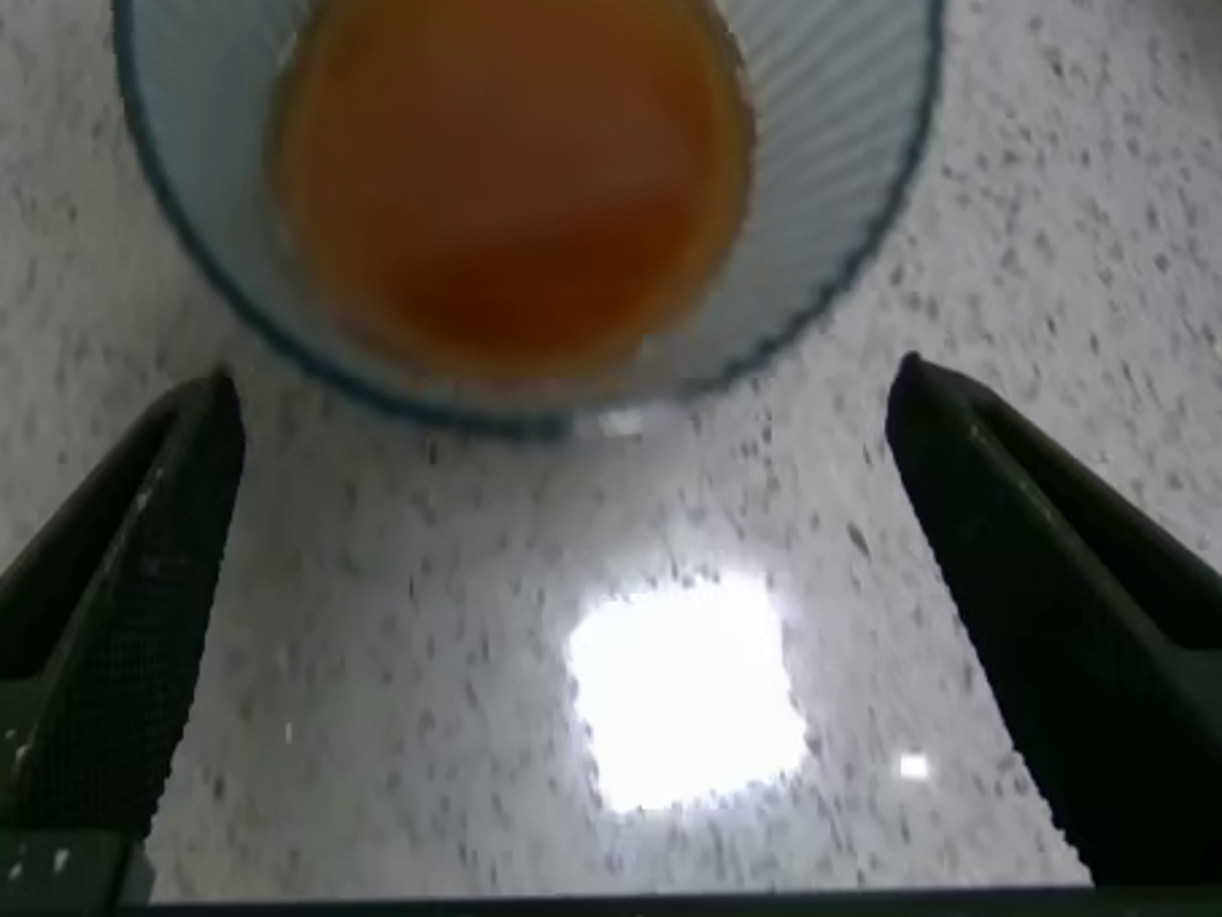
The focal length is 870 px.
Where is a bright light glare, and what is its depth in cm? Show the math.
Location: (689, 681)
Endpoints: (661, 587), (708, 797)
Apparent size = sqrt((708 - 661)^2 + (797 - 587)^2) = 215 px
True size ≈ 5.1 cm
Depth = focal length * true size / apparent size = 870 * 5.1 / 215 = 20.6 cm
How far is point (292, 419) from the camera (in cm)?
19.5
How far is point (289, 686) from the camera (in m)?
0.198
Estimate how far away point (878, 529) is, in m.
0.202
